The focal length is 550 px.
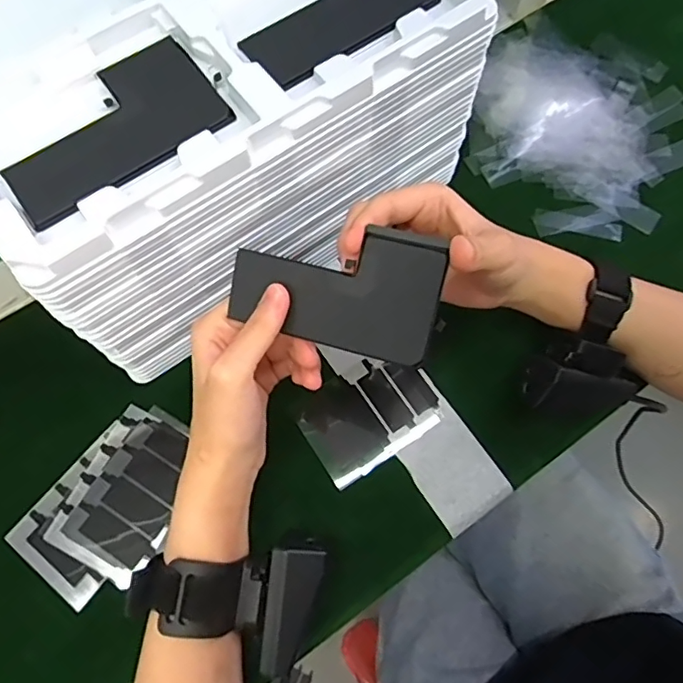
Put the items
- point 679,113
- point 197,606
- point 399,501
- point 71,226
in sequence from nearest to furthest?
point 71,226, point 197,606, point 399,501, point 679,113

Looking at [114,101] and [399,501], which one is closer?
[114,101]

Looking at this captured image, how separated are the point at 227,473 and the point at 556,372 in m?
0.194

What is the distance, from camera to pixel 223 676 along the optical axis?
278mm

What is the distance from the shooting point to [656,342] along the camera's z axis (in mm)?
330

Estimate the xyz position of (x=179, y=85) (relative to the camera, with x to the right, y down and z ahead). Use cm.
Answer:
(-8.1, -12.8, 27.3)

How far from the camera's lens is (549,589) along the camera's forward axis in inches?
18.67

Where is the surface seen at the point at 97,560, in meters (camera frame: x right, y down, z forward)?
(-0.146, 0.131, 0.328)

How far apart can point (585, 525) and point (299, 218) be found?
1.217 ft

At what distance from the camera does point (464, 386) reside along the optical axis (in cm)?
36.6

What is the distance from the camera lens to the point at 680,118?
443mm

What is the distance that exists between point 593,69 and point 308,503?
41.6 cm

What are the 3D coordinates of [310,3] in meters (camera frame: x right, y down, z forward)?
(-0.017, -0.184, 0.297)

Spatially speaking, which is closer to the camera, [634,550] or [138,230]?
[138,230]

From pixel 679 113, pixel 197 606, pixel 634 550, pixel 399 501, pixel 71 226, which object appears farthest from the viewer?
pixel 634 550

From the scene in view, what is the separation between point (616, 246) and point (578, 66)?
0.164 meters

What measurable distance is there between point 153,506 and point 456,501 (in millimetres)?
190

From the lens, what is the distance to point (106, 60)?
0.278m

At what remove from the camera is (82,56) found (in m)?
0.279

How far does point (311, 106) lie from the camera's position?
0.263 metres

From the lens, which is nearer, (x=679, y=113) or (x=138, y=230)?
(x=138, y=230)

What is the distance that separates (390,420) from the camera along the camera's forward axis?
0.365 m

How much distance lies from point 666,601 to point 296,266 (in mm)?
457
